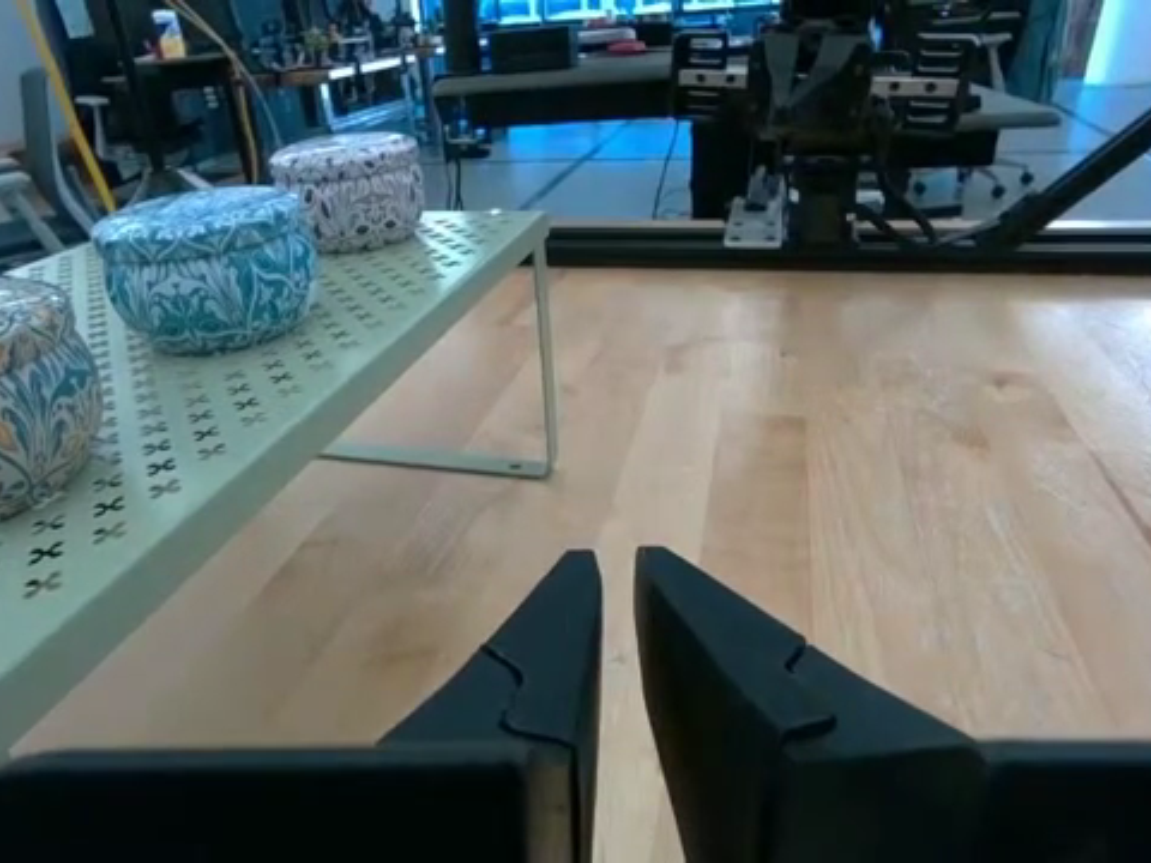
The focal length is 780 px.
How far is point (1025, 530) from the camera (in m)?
0.344
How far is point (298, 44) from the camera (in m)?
4.391
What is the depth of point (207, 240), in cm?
21.1
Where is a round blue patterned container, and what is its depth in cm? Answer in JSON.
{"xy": [207, 252], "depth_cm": 21.2}
